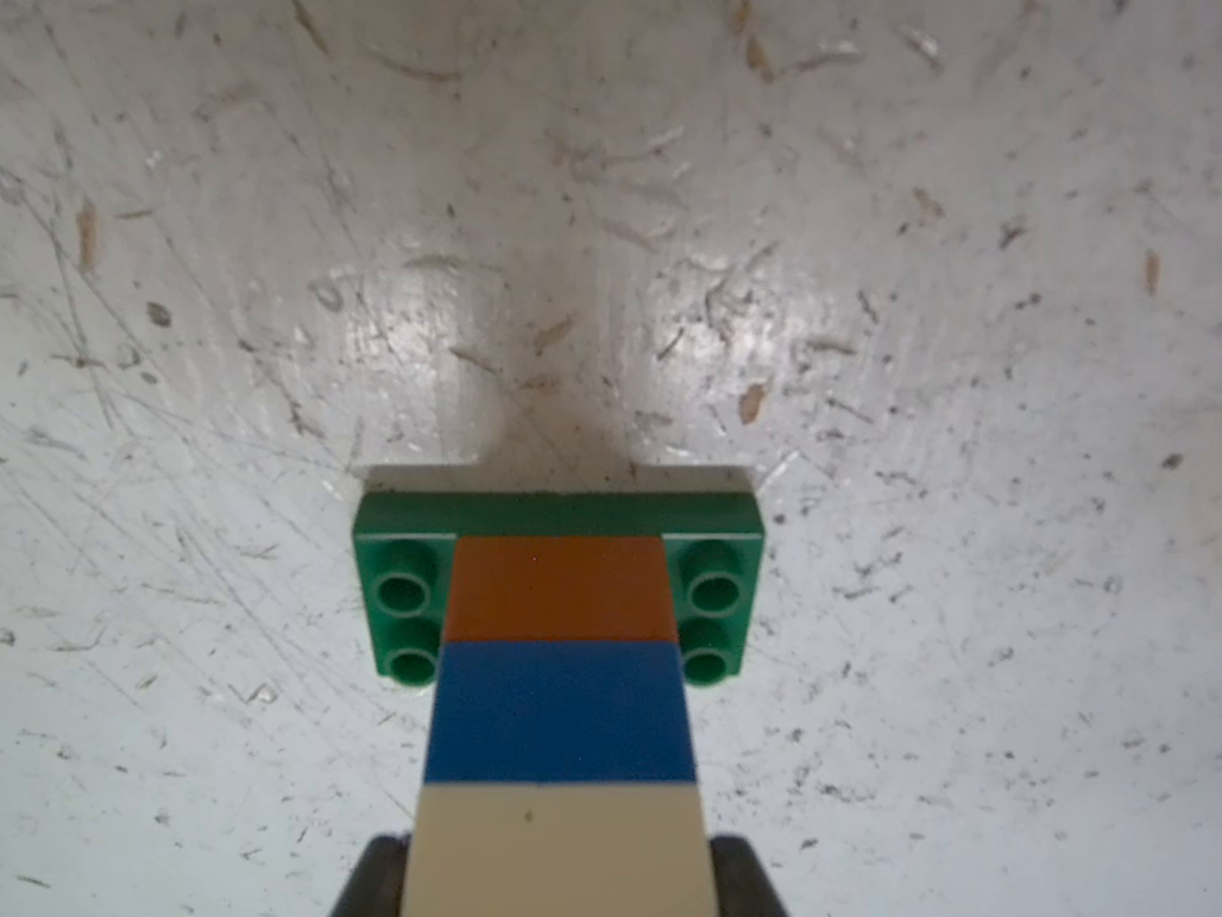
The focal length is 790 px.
[request] how big is the blue brick lengthwise
[reply] 30 mm
[request] Ignore everything else; how wide is the blue brick?
[reply] 17 mm
